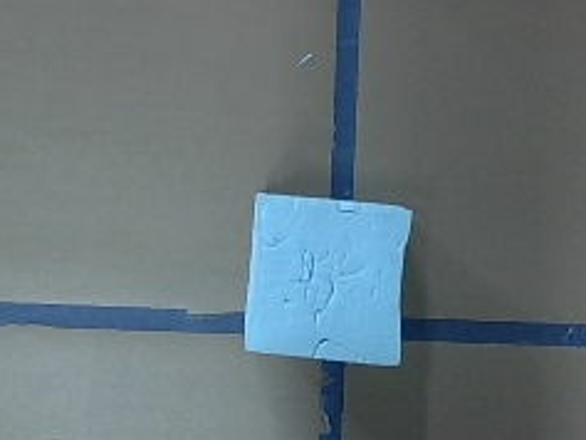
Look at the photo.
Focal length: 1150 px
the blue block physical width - 5.5 cm
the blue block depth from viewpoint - 42.9 cm
